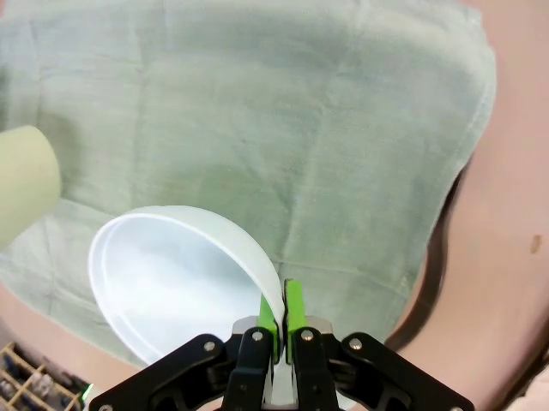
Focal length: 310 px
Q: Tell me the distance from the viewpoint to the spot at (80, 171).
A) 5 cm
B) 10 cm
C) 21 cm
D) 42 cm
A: C
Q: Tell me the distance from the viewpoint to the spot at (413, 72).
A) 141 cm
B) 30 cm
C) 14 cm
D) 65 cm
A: C
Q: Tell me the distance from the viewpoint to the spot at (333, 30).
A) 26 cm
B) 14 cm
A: B
